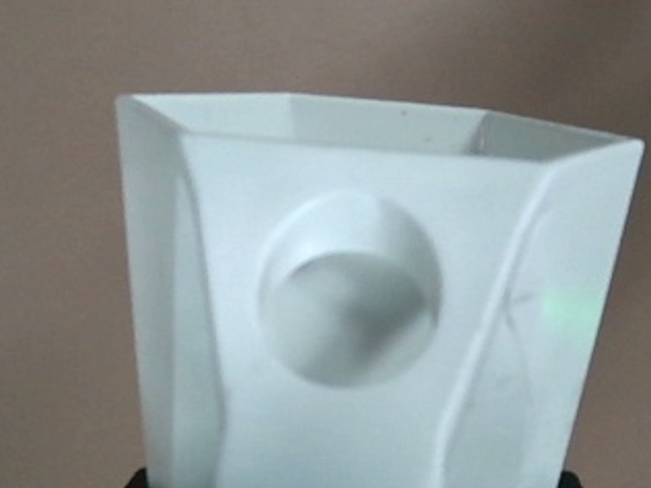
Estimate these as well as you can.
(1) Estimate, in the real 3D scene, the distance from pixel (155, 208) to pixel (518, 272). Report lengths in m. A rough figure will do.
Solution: roughly 0.06 meters
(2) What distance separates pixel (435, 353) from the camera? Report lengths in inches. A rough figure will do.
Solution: roughly 5 inches
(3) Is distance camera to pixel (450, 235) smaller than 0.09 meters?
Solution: no
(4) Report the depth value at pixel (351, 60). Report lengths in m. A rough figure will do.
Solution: roughly 0.53 meters
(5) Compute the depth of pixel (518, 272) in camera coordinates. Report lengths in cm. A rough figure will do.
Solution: roughly 12 centimeters
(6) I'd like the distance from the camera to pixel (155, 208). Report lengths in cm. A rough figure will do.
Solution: roughly 13 centimeters
